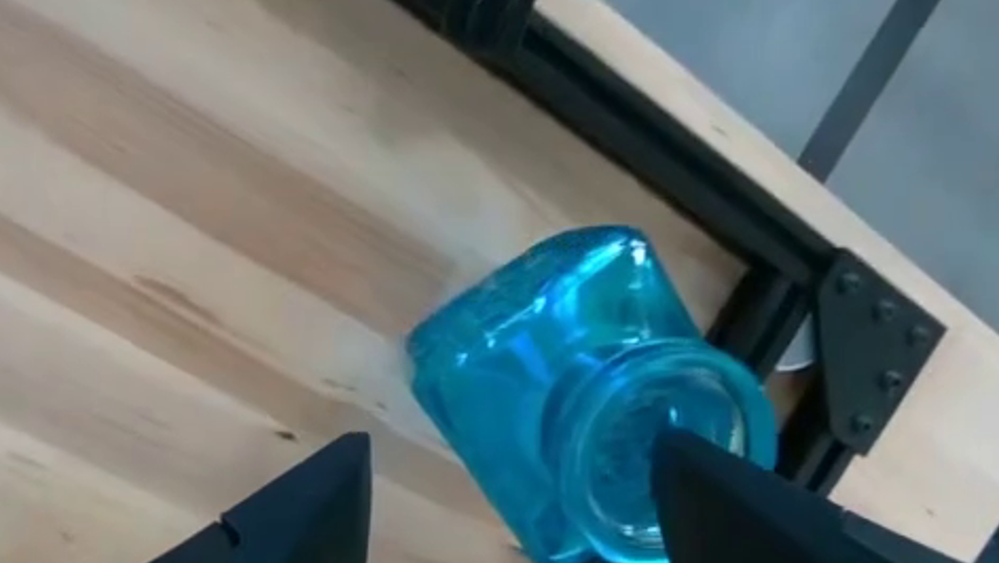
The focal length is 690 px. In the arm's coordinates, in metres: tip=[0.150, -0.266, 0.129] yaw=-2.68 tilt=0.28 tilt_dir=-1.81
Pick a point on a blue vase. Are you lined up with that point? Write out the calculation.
Blue vase: pixel (566, 362)
Spot straight below the gripper: (448, 380)
Gap right in the image ~ 0.024 m
Gap up in the image ~ 0.006 m
Image right, in the arm's axes = (cos(yaw), sin(yaw)) = (cos(-2.68), sin(-2.68)) = (-0.895, -0.445)
Image up, in the arm's axes = (-sin(yaw), cos(yaw)) = (0.445, -0.895)
Move = gap right * image right + gap up * image up = 0.024 * (-0.895, -0.445) + 0.006 * (0.445, -0.895) = (-0.019, -0.016) m
Goal = tip + move = (0.150, -0.266) + (-0.019, -0.016) = (0.131, -0.282) m
Distance to move = sqrt((-0.019)**2 + (-0.016)**2) = 0.025 m
Lined up (within 0.02 m)? 0.025 >= 0.02, so no
